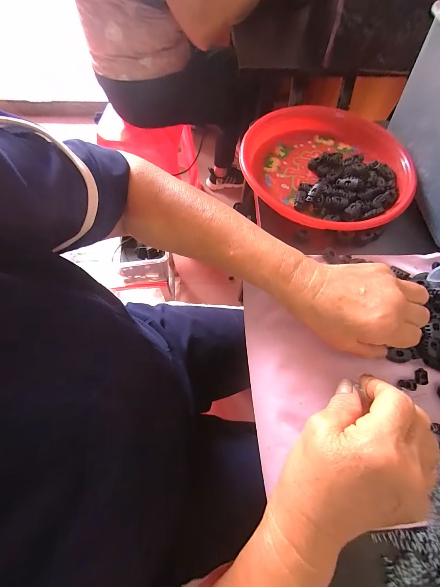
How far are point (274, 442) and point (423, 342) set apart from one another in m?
0.185

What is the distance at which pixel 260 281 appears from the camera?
24.0cm

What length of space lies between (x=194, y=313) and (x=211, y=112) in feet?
2.471

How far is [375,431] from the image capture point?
16.0 cm

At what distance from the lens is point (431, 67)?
12.82 inches

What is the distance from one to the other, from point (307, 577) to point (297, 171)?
1.400ft

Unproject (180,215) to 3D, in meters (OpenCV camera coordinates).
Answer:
(-0.040, -0.079, 0.252)

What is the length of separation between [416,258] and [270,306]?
200 mm

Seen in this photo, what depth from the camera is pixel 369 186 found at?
338mm

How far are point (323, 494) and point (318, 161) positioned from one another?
0.395m

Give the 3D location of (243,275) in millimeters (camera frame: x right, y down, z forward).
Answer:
(23, -18, 246)

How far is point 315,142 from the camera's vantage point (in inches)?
15.81

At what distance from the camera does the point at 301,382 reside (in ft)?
0.807

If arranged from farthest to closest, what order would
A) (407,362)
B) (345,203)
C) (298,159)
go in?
(298,159) → (345,203) → (407,362)

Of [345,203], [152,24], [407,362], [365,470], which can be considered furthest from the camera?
[152,24]

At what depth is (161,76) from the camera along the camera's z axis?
28.67 inches

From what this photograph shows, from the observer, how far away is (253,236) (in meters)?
0.243

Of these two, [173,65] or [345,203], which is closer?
[345,203]

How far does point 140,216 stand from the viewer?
10.59 inches

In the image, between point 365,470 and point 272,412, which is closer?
point 365,470

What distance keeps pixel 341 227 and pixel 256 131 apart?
20.4cm

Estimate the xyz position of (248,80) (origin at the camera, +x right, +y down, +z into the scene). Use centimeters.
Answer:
(8.5, -62.6, 73.2)

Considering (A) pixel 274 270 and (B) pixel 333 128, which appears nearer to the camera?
(A) pixel 274 270
